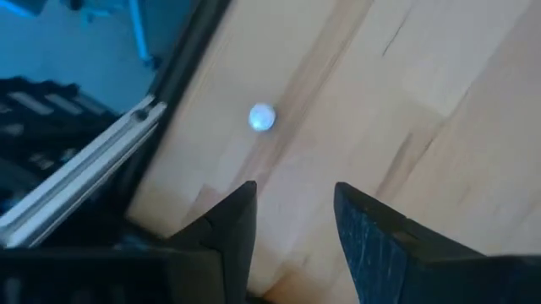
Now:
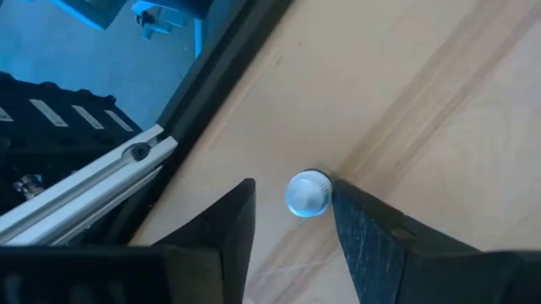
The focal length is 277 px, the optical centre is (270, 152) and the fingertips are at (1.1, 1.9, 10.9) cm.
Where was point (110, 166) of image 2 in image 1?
[123, 129]
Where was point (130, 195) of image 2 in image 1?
[137, 149]
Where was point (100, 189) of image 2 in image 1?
[114, 150]
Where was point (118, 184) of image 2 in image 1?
[128, 142]
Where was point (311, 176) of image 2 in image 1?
[261, 107]
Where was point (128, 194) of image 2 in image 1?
[133, 150]
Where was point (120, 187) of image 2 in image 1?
[129, 145]
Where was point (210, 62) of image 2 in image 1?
[180, 48]
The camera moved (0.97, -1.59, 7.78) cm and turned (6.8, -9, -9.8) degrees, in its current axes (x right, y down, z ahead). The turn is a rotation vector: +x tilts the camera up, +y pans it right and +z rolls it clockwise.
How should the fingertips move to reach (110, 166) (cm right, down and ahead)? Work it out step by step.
Match in image 1: (123, 129)
Lens distortion: small
With the camera's turn undone = (123, 129) rotated by (-6.8, 9, 9.8) degrees = (178, 143)
Parallax in x = 178 − 110 = 68 px
Pixels from centre = 178 − 270 = -92 px
Depth = (focal length × move right − pixels from centre × move ahead) / parallax = (277 × 0.97 − (-92) × 7.78) / 68 = (268.69 − (-715.76)) / 68 = 984.45 / 68 = 14.5 cm
Right of the camera = (x − centre x) × depth / focal length = (110 − 270) × 14.5 / 277 = -8.4 cm
Down from the camera = (y − centre y) × depth / focal length = (166 − 152) × 14.5 / 277 = 0.7 cm
Offset = (right, down, depth) − fingertips = (-8.4, 0.7, 14.5) − (1.1, 1.9, 10.9) = (-9.5, -1.2, 3.6) cm
Between the fingers? no
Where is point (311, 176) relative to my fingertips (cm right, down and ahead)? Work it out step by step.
Match in image 1: (261, 107)
Lens distortion: small
With the camera's turn undone = (261, 107) rotated by (-6.8, 9, 9.8) degrees = (309, 143)
Parallax in y = 143 − 176 = -33 px
Pixels from centre = 143 − 152 = -9 px
Depth = (focal length × move down − pixels from centre × move ahead) / parallax = (277 × (-1.59) − (-9) × 7.78) / (-33) = (-440.43 − (-70.02)) / (-33) = -370.41 / (-33) = 11.2 cm
Right of the camera = (x − centre x) × depth / focal length = (311 − 270) × 11.2 / 277 = 1.7 cm
Down from the camera = (y − centre y) × depth / focal length = (176 − 152) × 11.2 / 277 = 1.0 cm
Offset = (right, down, depth) − fingertips = (1.7, 1.0, 11.2) − (1.1, 1.9, 10.9) = (0.6, -0.9, 0.3) cm
Between the fingers? maybe
